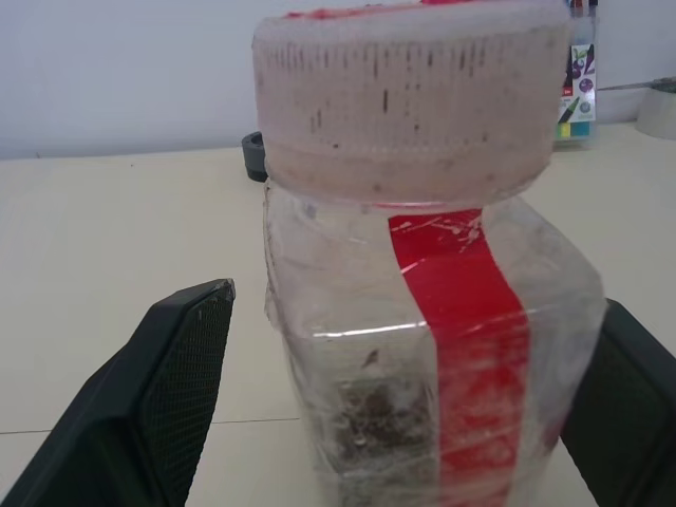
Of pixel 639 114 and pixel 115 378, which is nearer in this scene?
pixel 115 378

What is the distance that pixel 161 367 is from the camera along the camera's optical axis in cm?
6.2

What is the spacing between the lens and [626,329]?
72mm

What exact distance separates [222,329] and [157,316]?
2.0 centimetres

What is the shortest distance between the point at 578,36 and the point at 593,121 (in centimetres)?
8.4

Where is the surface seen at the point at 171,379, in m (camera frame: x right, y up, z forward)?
(-0.026, -0.019, 0.065)

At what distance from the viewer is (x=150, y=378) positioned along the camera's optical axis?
0.06 meters

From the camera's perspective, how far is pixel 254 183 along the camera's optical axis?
15.69 inches

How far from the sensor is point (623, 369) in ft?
0.22

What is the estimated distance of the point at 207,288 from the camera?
8.9cm

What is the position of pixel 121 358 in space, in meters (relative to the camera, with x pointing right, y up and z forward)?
(-0.033, -0.016, 0.063)

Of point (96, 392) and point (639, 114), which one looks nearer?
point (96, 392)

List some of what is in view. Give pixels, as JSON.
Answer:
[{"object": "cap", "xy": [406, 89]}]

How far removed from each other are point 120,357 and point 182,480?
0.02 m

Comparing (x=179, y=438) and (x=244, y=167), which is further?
(x=244, y=167)

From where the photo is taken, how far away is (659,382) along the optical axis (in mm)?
62

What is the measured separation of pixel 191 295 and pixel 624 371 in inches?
3.07

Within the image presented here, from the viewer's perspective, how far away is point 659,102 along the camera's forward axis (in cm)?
43.8
